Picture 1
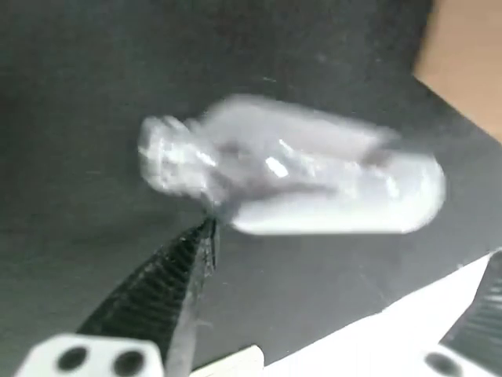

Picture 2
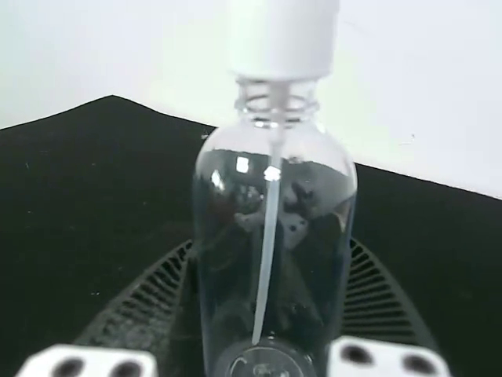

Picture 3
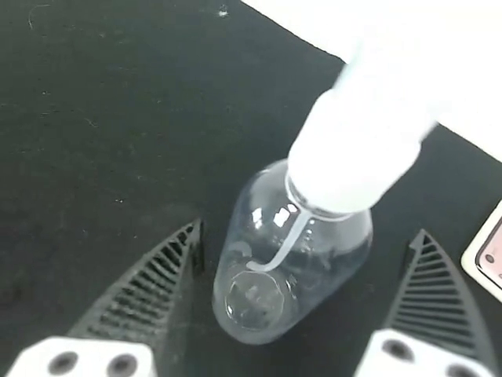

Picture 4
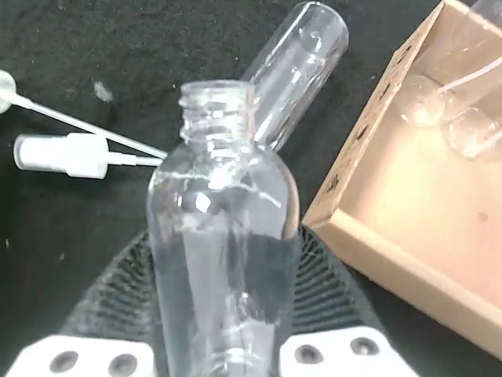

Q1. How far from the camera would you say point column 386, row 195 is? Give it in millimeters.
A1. 206 millimetres.

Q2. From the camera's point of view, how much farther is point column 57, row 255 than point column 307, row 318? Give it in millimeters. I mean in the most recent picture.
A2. The gap is 68 millimetres.

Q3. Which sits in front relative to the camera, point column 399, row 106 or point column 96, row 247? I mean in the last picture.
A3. Pretty sure it's point column 96, row 247.

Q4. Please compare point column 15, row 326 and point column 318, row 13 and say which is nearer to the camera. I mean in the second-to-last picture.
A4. The nearer one is point column 15, row 326.

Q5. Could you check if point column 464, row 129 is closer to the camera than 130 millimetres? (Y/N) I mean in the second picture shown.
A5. N

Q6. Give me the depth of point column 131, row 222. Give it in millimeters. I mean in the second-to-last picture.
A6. The camera is 180 millimetres from point column 131, row 222.

